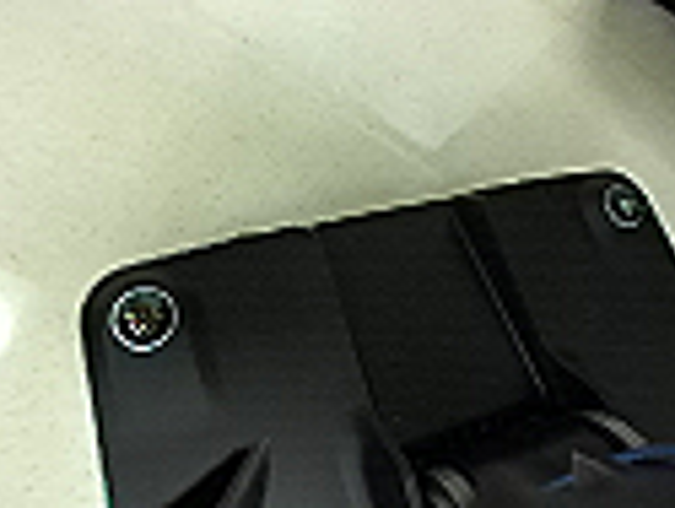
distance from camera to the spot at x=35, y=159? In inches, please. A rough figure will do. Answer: About 28 inches.
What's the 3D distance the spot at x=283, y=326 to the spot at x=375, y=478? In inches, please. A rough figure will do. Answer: That's roughly 6 inches.
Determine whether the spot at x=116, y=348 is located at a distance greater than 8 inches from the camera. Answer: Yep
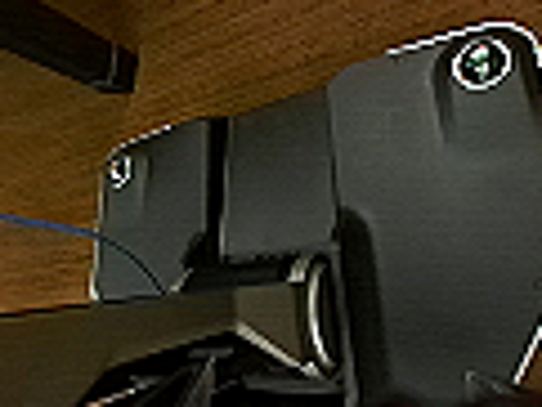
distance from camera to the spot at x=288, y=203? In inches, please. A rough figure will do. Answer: About 21 inches.
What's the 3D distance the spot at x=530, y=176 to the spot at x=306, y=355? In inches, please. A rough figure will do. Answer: That's roughly 11 inches.
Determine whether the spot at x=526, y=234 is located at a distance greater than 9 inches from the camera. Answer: Yep
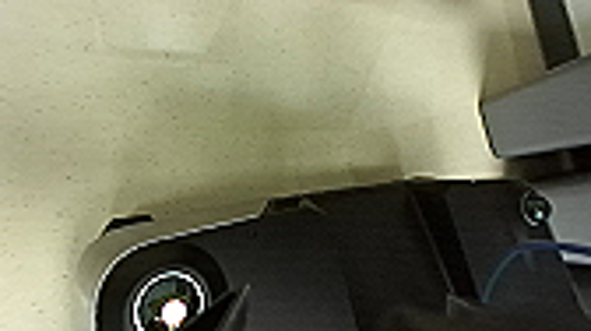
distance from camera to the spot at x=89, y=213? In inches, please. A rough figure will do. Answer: About 20 inches.
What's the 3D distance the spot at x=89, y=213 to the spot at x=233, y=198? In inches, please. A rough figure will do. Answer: That's roughly 9 inches.
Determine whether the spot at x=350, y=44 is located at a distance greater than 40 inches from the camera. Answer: Nope
